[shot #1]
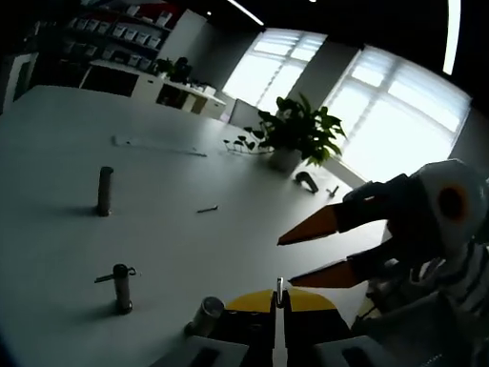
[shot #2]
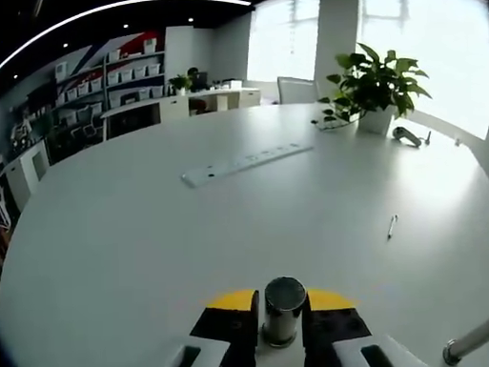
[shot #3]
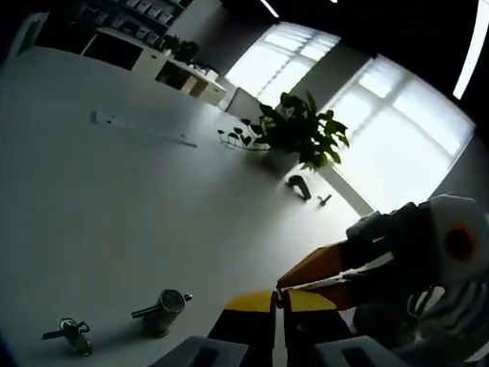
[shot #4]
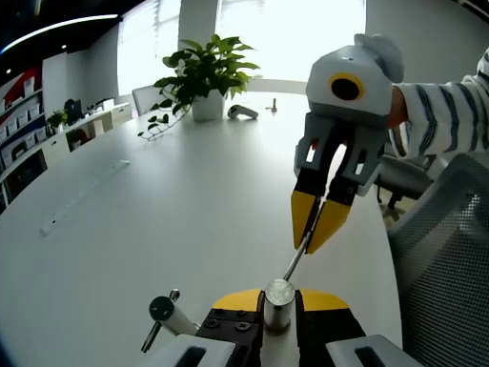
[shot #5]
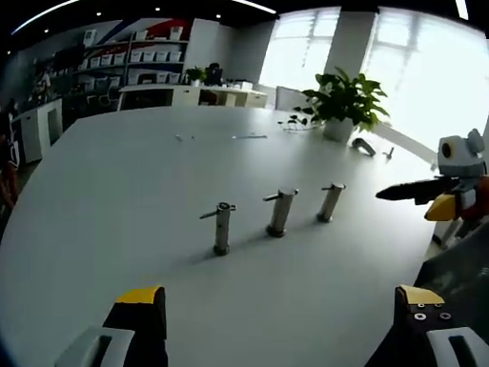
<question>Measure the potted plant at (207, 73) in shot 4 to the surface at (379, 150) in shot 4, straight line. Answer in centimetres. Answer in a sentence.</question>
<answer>Taking depth into account, the potted plant at (207, 73) in shot 4 and the surface at (379, 150) in shot 4 are 70.5 cm apart.</answer>
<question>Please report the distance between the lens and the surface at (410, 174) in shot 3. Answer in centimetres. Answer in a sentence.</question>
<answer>From the look of it, the surface at (410, 174) in shot 3 is 177.1 cm from the camera.</answer>
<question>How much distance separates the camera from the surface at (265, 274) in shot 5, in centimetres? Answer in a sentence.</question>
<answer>The surface at (265, 274) in shot 5 appears at a camera distance of 20.1 cm.</answer>
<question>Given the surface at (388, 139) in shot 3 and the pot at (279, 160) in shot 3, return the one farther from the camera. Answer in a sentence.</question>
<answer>Of the surface at (388, 139) in shot 3 and the pot at (279, 160) in shot 3, the more remote from the camera is the surface at (388, 139) in shot 3.</answer>
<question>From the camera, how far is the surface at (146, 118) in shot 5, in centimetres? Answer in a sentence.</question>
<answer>Measured from the camera, the surface at (146, 118) in shot 5 is 71.1 cm away.</answer>
